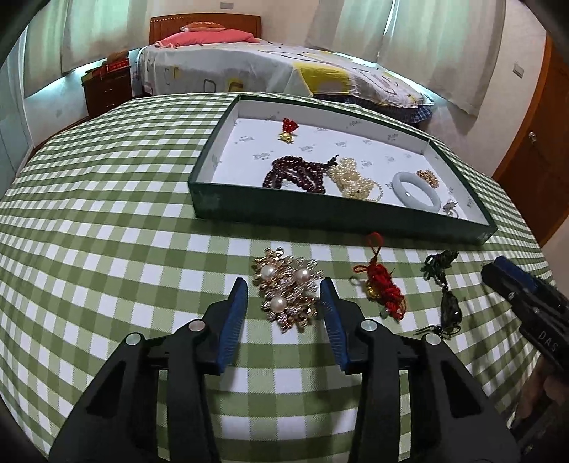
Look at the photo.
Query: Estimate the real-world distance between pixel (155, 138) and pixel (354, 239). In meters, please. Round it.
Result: I'd say 0.26 m.
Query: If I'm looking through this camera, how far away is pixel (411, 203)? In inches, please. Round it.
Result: Around 8 in.
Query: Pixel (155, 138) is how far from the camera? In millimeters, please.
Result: Depth: 231 mm.
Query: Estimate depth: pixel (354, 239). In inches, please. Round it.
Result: 7 in from the camera.
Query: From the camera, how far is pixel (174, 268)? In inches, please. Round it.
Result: I'd estimate 5 in.
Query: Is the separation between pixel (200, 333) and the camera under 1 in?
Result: No
